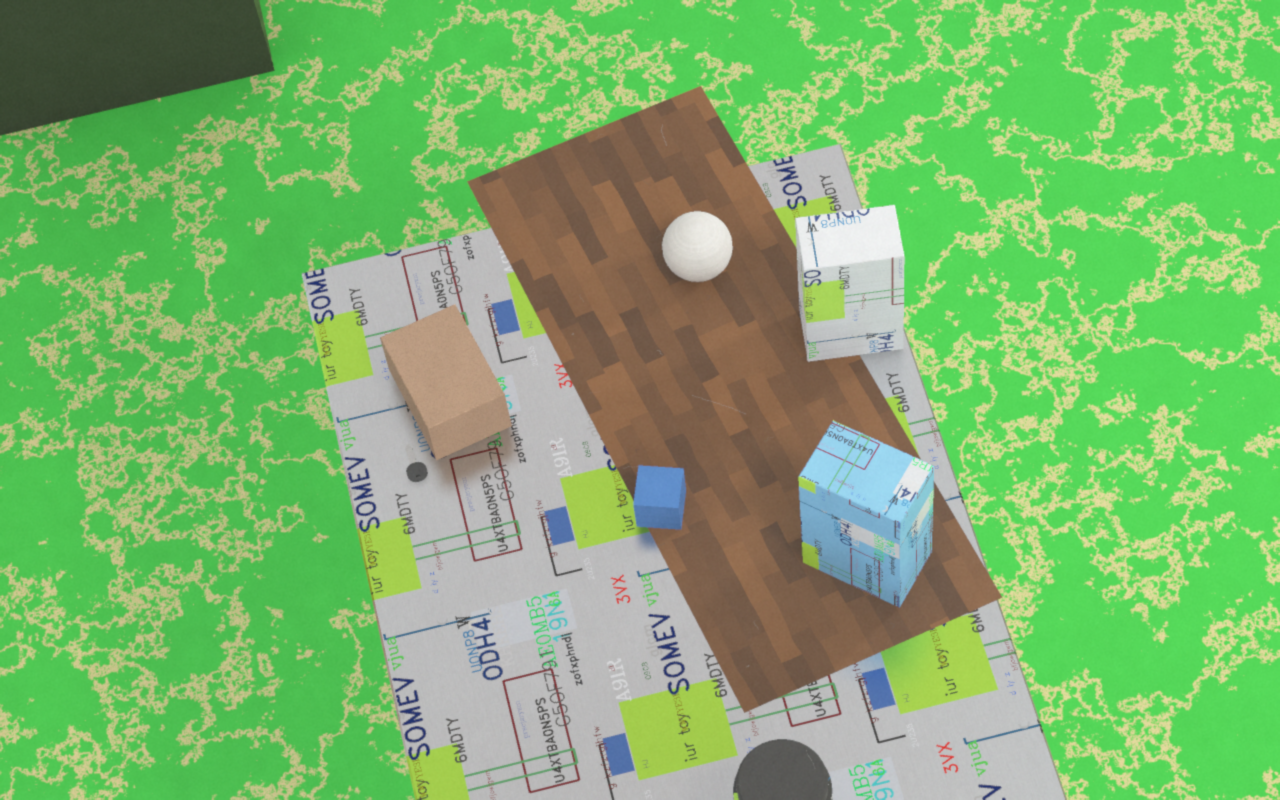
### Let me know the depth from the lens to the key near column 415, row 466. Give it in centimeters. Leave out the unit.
268

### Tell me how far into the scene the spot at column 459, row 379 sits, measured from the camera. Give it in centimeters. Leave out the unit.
266

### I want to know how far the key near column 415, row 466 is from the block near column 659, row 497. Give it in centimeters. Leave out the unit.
24

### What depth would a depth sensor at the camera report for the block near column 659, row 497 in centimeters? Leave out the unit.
260

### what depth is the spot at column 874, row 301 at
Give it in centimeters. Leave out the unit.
263

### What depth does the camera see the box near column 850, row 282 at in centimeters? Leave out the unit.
260

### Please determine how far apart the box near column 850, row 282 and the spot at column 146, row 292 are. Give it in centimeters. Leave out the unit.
145

